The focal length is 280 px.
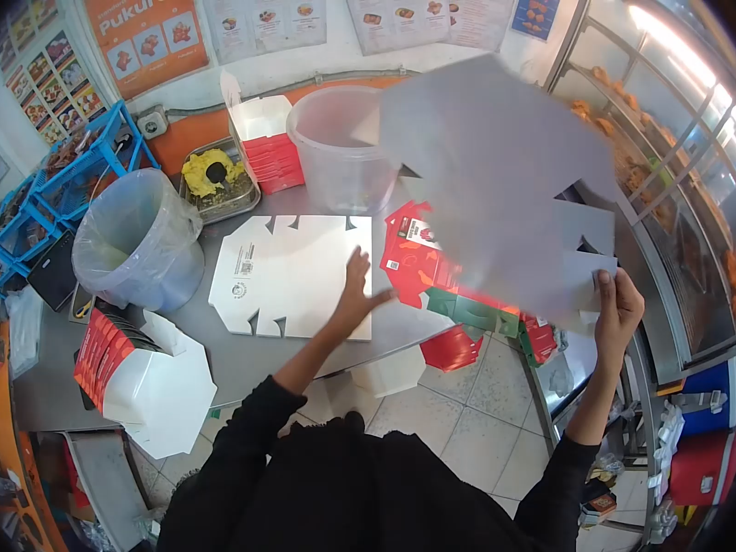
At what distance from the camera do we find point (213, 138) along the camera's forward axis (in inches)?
27.85

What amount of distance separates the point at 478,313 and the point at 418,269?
163 mm

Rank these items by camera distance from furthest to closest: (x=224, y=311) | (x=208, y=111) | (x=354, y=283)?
(x=208, y=111)
(x=224, y=311)
(x=354, y=283)

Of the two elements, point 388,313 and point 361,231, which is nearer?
point 388,313

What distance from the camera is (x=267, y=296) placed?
54.2 cm

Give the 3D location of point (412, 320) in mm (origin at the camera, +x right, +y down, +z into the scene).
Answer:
(89, 90, 559)

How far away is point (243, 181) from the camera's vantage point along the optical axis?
2.160 feet

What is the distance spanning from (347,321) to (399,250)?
0.303 meters

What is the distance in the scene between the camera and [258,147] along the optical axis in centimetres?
52.8

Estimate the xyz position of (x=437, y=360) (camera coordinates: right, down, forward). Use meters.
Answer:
(0.274, 0.330, 1.056)

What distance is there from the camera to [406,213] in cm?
66.8

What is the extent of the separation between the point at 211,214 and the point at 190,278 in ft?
0.626

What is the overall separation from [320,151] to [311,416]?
112.9 centimetres

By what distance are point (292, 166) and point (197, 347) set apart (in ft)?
1.486

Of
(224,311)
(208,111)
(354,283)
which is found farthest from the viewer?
(208,111)

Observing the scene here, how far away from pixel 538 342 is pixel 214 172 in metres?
1.472

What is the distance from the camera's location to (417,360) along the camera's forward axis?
103.1 centimetres

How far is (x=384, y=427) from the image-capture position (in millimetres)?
1166

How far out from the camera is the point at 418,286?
23.32 inches

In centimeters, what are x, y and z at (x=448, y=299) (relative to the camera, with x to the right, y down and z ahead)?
(17.0, 5.0, 58.4)

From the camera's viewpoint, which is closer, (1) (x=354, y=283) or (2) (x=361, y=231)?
(1) (x=354, y=283)

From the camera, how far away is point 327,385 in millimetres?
1212
